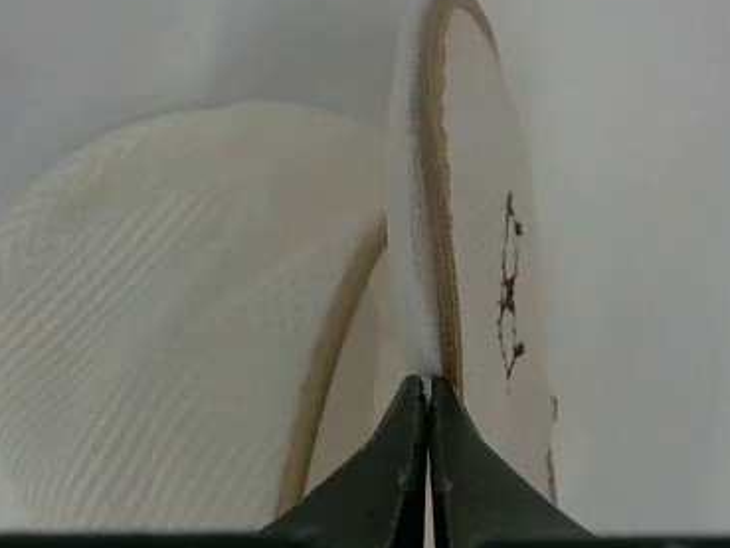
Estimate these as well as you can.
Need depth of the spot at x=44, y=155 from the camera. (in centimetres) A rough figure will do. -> 26 centimetres
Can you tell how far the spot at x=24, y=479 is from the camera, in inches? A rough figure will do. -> 10 inches
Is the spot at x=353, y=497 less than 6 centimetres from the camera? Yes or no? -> no
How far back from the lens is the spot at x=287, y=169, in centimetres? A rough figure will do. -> 28 centimetres
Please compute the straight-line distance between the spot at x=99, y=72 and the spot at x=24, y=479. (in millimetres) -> 133 millimetres
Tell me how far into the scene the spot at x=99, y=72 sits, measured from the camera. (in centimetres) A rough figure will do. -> 26 centimetres
